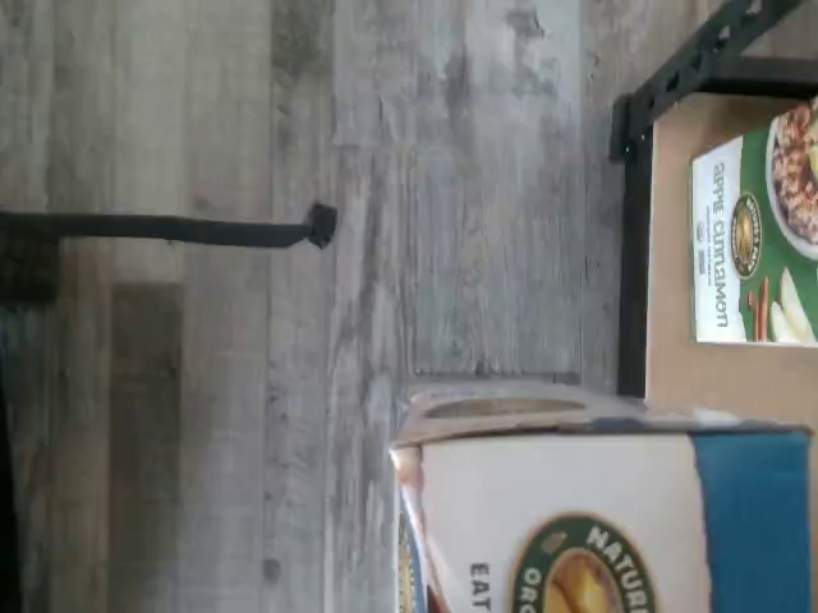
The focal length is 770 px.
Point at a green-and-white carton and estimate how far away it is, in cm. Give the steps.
Location: (753, 235)
Edges: (754, 132), (754, 341)
Size in the image = 341 - 132 = 209 px
Real size ≈ 12.0 cm
Depth = focal length · real size / size in the image = 770 · 12.0 / 209 = 44.2 cm
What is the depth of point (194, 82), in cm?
61.3
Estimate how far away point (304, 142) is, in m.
0.613
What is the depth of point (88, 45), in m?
0.611
